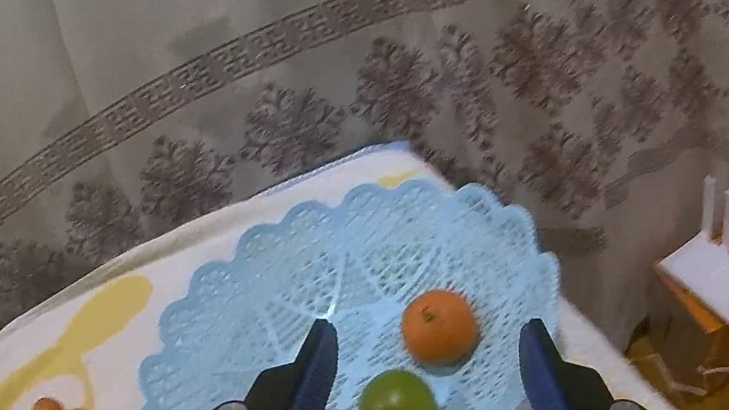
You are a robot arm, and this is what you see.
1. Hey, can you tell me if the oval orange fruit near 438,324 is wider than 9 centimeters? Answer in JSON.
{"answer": false}
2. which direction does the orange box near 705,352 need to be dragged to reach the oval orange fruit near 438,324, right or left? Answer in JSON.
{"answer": "left"}
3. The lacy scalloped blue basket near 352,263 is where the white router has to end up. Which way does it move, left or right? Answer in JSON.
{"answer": "left"}
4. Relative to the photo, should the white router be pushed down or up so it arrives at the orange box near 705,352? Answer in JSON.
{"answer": "down"}
